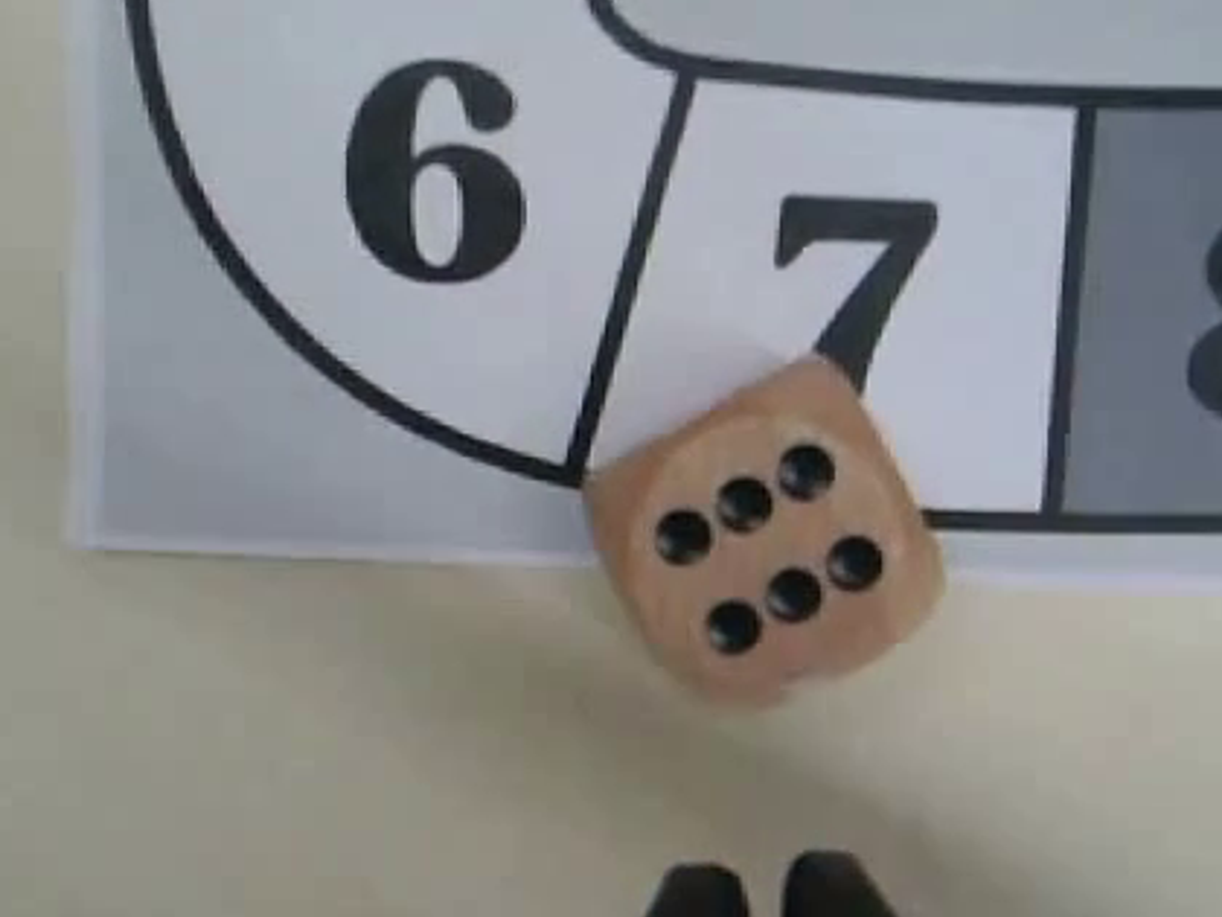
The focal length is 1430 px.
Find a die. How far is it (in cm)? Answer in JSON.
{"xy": [772, 557], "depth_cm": 13.4}
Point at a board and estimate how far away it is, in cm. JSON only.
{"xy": [1147, 327], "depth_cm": 16.0}
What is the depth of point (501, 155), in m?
0.157
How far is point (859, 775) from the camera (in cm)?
16.8
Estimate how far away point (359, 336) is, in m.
0.160
